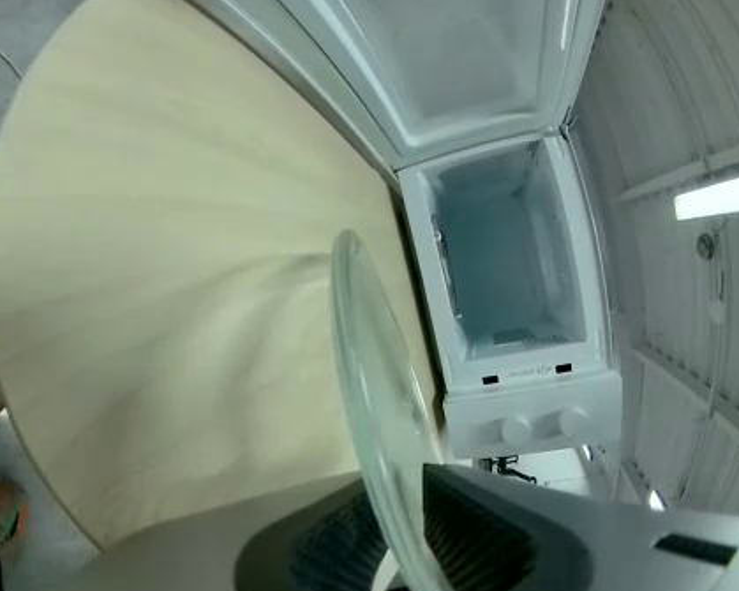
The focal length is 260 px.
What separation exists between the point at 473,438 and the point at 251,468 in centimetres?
29.5

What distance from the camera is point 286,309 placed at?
14.9cm

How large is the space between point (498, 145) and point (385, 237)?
196 mm

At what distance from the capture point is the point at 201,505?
3.61 inches

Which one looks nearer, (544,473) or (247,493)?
(247,493)

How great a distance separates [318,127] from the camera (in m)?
0.226

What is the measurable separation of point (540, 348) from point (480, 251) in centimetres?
28.8

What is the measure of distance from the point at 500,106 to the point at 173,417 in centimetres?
37.1

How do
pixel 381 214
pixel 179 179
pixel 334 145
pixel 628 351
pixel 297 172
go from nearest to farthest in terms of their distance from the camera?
pixel 179 179 < pixel 297 172 < pixel 334 145 < pixel 381 214 < pixel 628 351

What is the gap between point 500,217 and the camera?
0.523 m

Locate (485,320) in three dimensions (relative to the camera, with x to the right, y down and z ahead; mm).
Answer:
(249, 49, 535)

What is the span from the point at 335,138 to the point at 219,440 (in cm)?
26.9

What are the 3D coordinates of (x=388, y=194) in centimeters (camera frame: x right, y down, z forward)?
(2.6, -14.6, 37.9)

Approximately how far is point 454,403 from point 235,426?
290 mm

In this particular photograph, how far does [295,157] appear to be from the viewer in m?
0.186

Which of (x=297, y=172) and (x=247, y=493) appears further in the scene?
(x=297, y=172)

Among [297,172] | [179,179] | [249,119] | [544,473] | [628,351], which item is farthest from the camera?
[544,473]

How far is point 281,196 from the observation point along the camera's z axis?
16.5cm

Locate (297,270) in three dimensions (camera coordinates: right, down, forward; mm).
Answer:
(-44, -16, 165)

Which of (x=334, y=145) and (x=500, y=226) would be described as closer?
(x=334, y=145)

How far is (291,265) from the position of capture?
0.531 feet

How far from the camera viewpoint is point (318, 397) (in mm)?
151

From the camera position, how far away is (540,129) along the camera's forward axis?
0.278m
